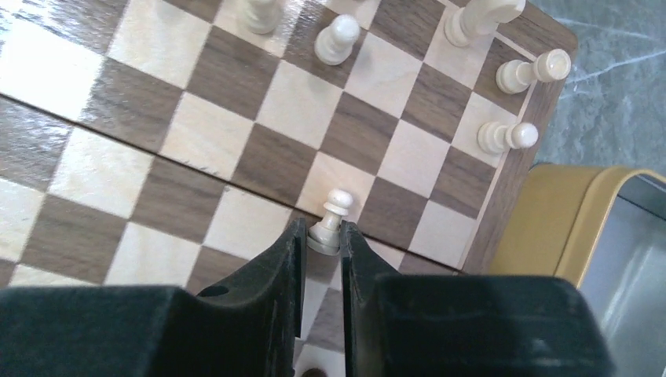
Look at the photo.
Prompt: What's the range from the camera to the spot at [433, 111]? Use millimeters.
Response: 169 mm

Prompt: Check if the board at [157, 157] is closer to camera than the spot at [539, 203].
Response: Yes

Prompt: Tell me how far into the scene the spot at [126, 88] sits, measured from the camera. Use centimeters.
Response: 13.5 cm

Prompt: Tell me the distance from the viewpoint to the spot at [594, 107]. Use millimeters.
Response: 224 mm

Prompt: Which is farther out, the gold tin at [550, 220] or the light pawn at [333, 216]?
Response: The gold tin

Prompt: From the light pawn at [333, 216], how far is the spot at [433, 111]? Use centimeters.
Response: 7.2 cm

